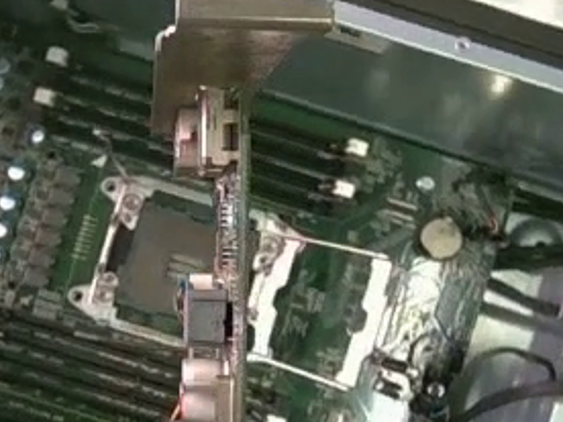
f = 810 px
The z-distance from the camera to the CPU socket seen at (139,245) is 0.386 m.
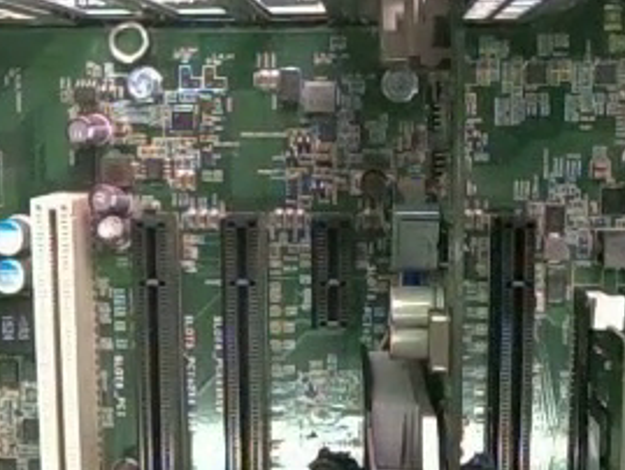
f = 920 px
The z-distance from the camera to the white connector strip seen at (56,371) is 0.211 m.
